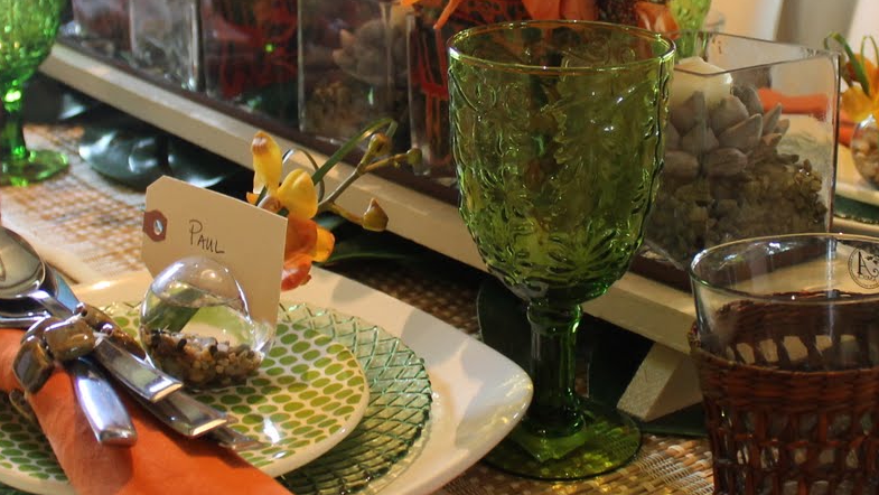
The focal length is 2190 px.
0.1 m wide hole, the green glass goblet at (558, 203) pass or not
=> yes
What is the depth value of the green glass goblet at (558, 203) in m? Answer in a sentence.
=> From where the picture was taken, the green glass goblet at (558, 203) is about 0.867 m away.
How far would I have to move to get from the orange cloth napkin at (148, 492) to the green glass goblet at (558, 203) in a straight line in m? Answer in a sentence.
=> In the real scene, the orange cloth napkin at (148, 492) and the green glass goblet at (558, 203) are separated by 0.198 m, point to point.
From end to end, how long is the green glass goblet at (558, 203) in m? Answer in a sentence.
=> The object referred to as the green glass goblet at (558, 203) is roughly 0.182 m long.
